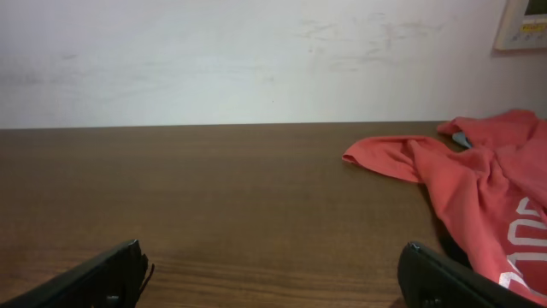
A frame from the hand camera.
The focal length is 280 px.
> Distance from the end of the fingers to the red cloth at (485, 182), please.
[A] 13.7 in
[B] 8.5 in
A
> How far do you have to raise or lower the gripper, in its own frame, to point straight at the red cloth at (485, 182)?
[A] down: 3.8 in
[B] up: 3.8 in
A
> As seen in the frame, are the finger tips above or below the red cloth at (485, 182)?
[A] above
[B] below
B
